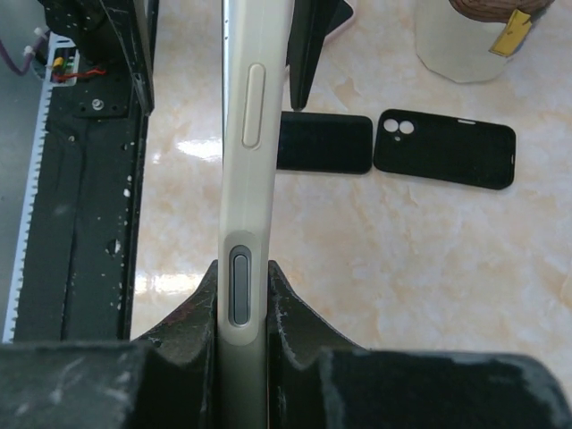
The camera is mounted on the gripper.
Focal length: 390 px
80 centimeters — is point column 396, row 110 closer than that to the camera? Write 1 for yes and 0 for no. 1
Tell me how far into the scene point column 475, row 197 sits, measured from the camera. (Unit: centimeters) That's 44.2 centimeters.
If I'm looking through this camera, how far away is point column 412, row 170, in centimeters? Close to 44.5 centimeters.
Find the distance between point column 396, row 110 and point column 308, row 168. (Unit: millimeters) About 123 millimeters.
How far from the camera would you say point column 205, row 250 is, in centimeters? Its depth is about 42.7 centimeters.
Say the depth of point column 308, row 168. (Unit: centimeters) I'd estimate 44.5 centimeters.
